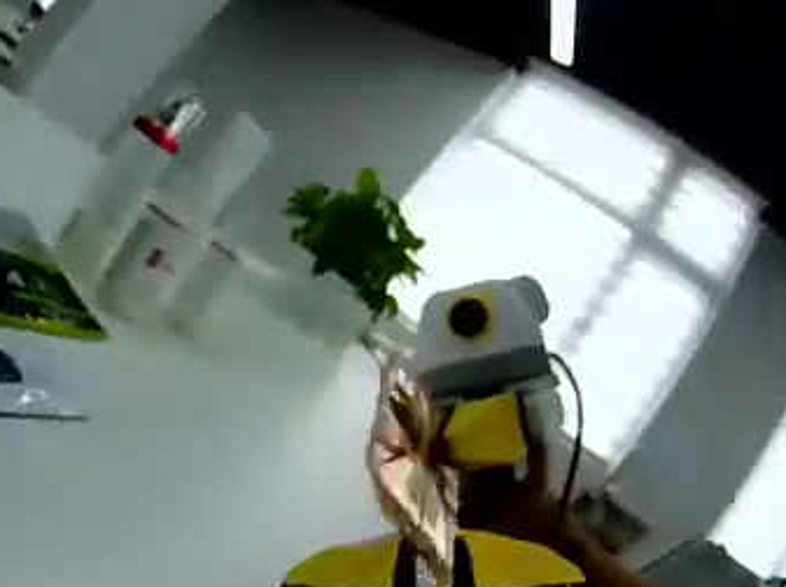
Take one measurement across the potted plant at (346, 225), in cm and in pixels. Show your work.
Physical size ≈ 32.1 cm
Edges: (320, 184), (395, 300)
Size in pixels = √((395 − 320)² + (300 − 184)²) = 138 px
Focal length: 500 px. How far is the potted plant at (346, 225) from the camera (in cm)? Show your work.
Depth = focal length × physical size ÷ size in pixels = 500 × 32.1 ÷ 138 = 116.3 cm
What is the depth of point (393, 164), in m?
2.708
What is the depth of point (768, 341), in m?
2.142
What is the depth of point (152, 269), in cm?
32.4
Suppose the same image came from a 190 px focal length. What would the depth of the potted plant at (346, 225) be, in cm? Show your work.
Depth = focal length × physical size ÷ size in pixels = 190 × 32.1 ÷ 138 = 44.2 cm
